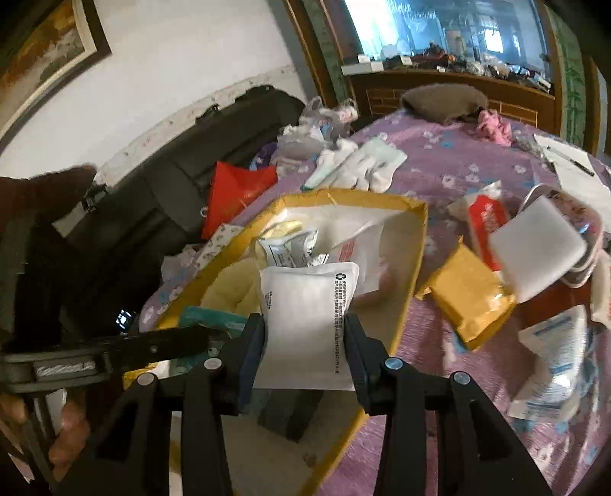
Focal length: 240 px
**Question:** Find which of the spot at pixel (328,161) and the spot at pixel (300,340) lies farther from the camera. Tell me briefly.
**Answer:** The spot at pixel (328,161) is the farther one.

**Question:** Q: distance between the spot at pixel (393,156) and the spot at pixel (214,163)? Tell me briefly.
**Answer:** The distance is about 94.3 cm.

**Question:** What distance is there between the spot at pixel (342,193) and the spot at pixel (300,340)? Tell me briefly.
**Answer:** I'd say 18.3 cm.

**Question:** How far is the spot at pixel (214,163) from me, looking through this camera? Tell me briefly.
**Answer:** The spot at pixel (214,163) sits about 101.9 cm away.

